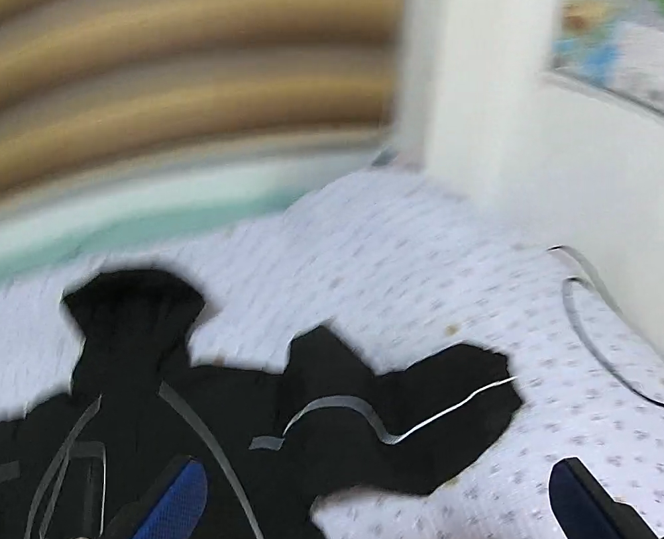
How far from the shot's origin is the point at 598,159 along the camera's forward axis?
64.2 centimetres

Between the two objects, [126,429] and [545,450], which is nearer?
[545,450]

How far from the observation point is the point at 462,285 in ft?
2.117

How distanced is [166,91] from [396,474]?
0.868 m

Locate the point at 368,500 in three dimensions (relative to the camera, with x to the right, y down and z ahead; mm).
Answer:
(44, 308, 484)

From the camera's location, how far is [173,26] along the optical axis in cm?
72.4

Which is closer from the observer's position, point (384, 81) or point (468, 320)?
point (468, 320)

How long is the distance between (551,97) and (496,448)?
2.289 feet

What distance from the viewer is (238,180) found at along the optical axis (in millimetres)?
976

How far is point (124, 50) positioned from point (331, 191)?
1.937 ft

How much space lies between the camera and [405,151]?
3.290 feet

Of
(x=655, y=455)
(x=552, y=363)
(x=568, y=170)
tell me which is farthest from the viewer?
(x=568, y=170)

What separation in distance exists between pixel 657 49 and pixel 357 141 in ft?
2.362

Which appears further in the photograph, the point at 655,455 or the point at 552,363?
the point at 552,363

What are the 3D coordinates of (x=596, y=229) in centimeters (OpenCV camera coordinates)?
(51.4, -10.1, 68.6)

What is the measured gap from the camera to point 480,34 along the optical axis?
0.746 metres

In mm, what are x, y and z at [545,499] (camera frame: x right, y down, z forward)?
(250, 266, 377)

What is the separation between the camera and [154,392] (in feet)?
2.113

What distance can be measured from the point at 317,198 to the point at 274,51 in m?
0.365

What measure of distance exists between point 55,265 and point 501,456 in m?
1.066

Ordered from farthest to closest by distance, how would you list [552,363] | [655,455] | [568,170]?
[568,170]
[552,363]
[655,455]

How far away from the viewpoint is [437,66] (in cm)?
80.4

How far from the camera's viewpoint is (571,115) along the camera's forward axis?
67.5cm
